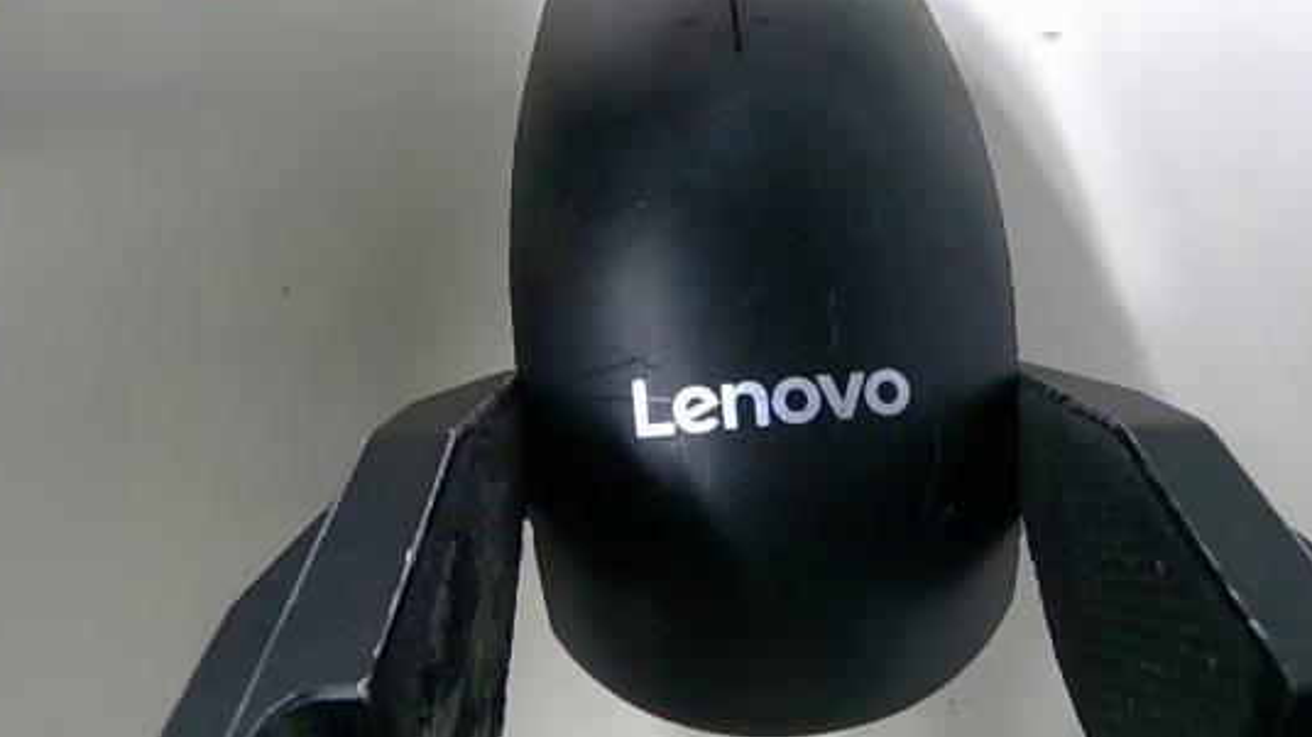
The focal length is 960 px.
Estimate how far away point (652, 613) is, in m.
0.09
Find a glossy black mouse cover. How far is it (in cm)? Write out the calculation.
Pixel: (764, 285)
Edges: (518, 349), (1011, 308)
Apparent size = sqrt((1011 - 518)**2 + (349 - 308)**2) = 495 px
Real size ~ 5.0 cm
Depth = focal length * real size / apparent size = 960 * 5.0 / 495 = 9.7 cm
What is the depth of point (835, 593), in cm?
8.6
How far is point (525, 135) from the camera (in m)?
0.11
